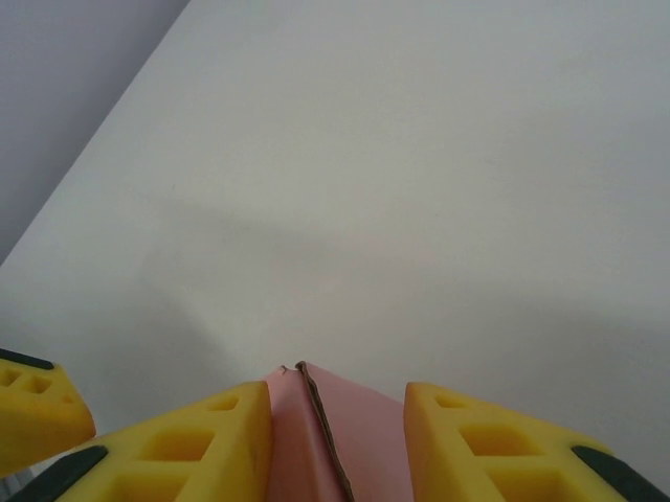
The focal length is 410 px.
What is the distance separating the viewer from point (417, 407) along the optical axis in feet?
0.268

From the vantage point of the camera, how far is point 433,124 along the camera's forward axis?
24.5cm

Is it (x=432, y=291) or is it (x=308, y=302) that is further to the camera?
(x=308, y=302)

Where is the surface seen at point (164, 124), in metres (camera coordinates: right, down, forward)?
(-0.189, -0.138, 0.446)

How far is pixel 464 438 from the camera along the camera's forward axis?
0.231ft

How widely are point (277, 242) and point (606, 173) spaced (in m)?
0.183

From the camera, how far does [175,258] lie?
1.045 ft

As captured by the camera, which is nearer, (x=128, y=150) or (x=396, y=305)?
(x=396, y=305)

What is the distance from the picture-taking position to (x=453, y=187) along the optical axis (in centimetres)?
21.7

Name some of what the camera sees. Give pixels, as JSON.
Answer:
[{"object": "pink card", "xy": [356, 439]}]

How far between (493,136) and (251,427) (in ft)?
0.653

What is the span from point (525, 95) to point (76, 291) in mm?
398

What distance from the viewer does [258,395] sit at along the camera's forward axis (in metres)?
0.084

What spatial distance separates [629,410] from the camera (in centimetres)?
13.8

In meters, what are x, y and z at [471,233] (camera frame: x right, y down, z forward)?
(0.066, -0.008, 0.199)

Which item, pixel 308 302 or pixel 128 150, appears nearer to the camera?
pixel 308 302

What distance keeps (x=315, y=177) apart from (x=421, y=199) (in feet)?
0.275

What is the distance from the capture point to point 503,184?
7.99 inches
